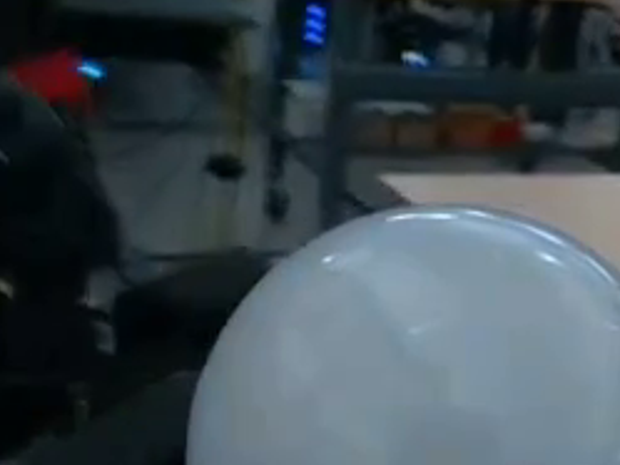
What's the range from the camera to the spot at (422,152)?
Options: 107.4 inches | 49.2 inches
107.4 inches
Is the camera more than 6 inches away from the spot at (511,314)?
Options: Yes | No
No
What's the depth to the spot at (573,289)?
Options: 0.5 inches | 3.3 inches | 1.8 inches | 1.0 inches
3.3 inches
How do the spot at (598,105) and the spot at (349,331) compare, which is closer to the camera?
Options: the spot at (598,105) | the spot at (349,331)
the spot at (349,331)
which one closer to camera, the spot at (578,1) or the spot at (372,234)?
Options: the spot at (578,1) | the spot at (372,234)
the spot at (372,234)
